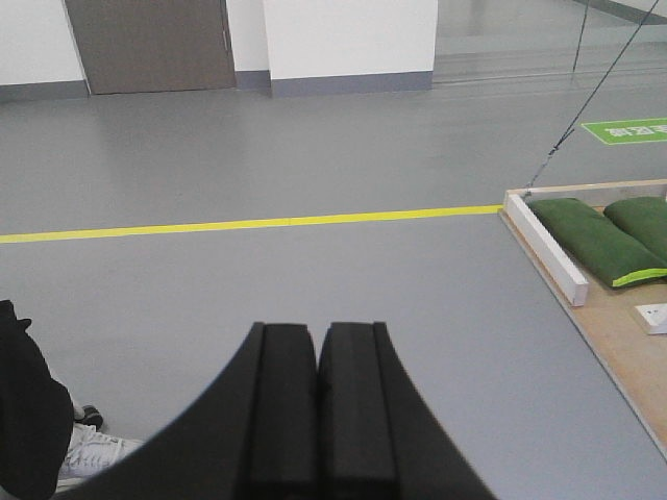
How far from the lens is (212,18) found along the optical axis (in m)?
3.082

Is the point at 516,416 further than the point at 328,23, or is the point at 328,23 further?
the point at 328,23

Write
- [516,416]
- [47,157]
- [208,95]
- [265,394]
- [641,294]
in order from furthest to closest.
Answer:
[208,95] → [47,157] → [641,294] → [516,416] → [265,394]

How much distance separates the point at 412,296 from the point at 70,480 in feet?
3.098

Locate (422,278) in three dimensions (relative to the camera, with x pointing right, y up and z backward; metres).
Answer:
(0.311, -0.156, -1.567)

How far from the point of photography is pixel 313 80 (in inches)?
120.15

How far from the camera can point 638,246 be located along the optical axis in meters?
1.486

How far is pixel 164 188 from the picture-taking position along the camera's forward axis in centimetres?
218.0

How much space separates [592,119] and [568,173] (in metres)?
0.642

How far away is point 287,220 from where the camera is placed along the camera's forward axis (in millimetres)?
1906

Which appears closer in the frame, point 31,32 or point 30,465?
point 30,465

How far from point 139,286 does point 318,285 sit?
1.831ft

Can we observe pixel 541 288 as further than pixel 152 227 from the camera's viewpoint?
No

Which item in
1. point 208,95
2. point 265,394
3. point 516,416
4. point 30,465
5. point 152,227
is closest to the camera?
point 265,394

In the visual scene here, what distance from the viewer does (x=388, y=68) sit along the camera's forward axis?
302.8 cm

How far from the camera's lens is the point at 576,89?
2.957 metres

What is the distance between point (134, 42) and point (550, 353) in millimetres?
2889

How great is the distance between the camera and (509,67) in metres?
3.214

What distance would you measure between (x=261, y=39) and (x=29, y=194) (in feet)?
5.366

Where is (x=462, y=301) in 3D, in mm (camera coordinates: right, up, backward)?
(405, -212, -1474)

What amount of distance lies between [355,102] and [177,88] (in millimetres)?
1172

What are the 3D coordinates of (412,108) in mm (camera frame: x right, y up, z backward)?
(505, 648, -2830)

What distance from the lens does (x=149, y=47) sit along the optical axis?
316.4 centimetres
